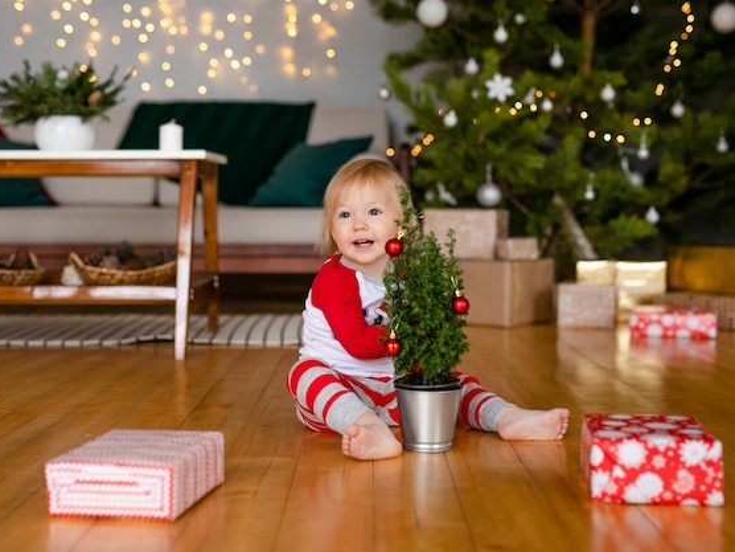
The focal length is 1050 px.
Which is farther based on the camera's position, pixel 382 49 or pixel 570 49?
pixel 382 49

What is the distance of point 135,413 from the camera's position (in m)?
2.01

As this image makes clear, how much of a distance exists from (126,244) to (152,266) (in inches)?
5.4

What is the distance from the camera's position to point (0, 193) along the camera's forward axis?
13.6ft

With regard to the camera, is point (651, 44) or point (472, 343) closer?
point (472, 343)

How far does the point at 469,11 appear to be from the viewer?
4267 mm

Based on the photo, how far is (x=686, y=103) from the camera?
4.58 meters

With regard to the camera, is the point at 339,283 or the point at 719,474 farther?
the point at 339,283

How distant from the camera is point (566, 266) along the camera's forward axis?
13.7 ft

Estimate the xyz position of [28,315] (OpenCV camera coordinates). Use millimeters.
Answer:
(-1245, 146, 3832)

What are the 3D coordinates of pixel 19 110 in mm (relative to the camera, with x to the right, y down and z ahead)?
(-988, -469, 2960)

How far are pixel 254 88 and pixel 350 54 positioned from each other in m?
0.48

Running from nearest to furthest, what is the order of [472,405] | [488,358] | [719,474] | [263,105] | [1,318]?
[719,474] → [472,405] → [488,358] → [1,318] → [263,105]

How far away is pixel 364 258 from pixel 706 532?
795 millimetres

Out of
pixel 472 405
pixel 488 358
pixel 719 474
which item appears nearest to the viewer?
pixel 719 474

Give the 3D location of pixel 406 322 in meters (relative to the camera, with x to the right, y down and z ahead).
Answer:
(0.06, 0.07, 1.66)

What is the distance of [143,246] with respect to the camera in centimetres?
388

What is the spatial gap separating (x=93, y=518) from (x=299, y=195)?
2.75 meters

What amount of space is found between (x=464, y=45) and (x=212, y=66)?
4.26 ft

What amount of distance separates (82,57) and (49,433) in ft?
11.3

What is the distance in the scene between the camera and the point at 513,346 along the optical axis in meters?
3.09

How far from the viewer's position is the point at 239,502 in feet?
4.58

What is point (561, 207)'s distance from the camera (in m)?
3.99
